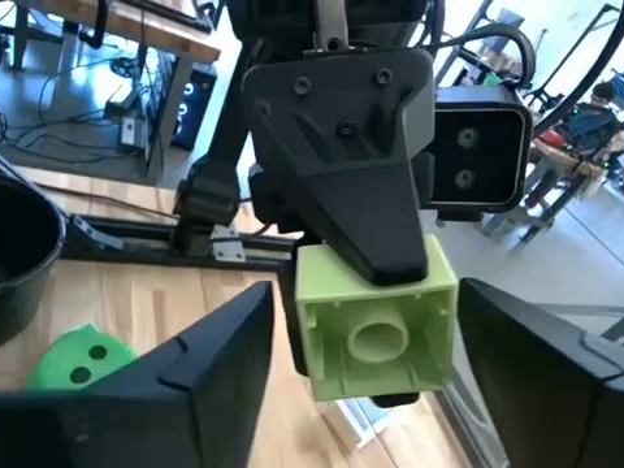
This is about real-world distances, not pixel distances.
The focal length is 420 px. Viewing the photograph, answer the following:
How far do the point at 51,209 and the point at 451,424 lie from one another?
621mm

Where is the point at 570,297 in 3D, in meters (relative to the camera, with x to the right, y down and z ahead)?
(2.083, 0.509, 3.287)

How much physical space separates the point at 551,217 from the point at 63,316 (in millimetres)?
4230

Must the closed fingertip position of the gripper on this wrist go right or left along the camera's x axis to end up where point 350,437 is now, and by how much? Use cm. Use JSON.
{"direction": "right", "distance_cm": 3.5}

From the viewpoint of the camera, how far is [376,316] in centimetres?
9.2

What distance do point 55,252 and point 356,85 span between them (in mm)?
396

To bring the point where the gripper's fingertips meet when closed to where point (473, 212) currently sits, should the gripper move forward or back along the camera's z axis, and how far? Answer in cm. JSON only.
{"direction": "forward", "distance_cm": 8.0}

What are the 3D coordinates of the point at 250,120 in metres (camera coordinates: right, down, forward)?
(-0.018, -0.034, 0.127)

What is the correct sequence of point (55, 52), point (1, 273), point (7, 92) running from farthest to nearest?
point (55, 52), point (7, 92), point (1, 273)

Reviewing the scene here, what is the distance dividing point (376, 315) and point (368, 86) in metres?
0.069

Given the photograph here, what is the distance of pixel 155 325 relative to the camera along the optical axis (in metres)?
0.561

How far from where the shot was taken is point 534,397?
7.2cm

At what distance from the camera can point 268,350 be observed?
10.0 cm

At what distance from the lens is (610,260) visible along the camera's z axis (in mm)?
4381

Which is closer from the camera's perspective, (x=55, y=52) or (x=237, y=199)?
(x=237, y=199)

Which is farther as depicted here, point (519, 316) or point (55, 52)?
point (55, 52)

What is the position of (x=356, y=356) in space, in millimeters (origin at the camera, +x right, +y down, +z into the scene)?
(10, 28, 95)

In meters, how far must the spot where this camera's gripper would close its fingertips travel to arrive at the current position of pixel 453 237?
3.344

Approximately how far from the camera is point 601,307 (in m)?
3.402

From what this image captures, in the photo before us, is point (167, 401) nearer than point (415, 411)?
Yes

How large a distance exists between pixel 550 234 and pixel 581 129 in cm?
112.4

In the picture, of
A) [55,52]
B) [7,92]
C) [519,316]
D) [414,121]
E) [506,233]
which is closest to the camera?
[519,316]

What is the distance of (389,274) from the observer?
8.3cm

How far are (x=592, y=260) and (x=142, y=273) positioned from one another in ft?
15.577

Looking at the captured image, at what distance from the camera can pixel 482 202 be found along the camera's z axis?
0.186m

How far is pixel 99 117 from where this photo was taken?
2.110 meters

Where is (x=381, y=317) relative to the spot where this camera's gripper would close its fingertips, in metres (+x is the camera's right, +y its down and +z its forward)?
(-0.002, 0.000, -0.017)
